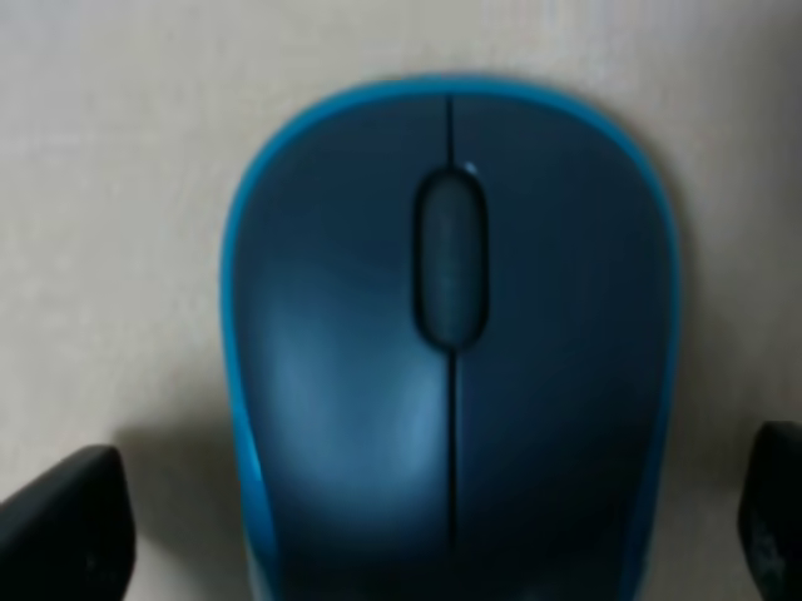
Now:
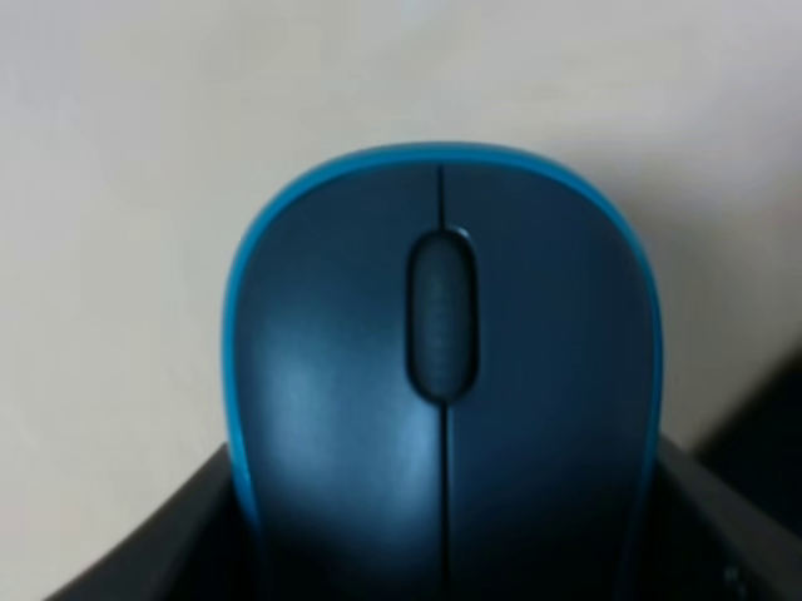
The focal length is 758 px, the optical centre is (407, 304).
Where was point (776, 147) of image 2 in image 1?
out of view
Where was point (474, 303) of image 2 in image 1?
moved
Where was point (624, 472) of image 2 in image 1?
moved
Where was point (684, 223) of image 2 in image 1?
out of view
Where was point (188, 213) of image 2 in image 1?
[67, 311]
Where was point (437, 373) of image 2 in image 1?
moved
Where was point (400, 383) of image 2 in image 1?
moved
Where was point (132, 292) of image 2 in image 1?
out of view
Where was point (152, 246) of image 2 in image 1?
[5, 364]
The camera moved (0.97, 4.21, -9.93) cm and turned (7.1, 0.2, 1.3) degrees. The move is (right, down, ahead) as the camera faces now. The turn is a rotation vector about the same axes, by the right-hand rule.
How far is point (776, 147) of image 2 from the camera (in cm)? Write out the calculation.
Match in image 1: out of view, so can't triangulate
Depth by eye ≈ 21.1 cm
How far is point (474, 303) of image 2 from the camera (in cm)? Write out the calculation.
Match in image 1: it moved, so can't triangulate
Depth by eye ≈ 9.2 cm
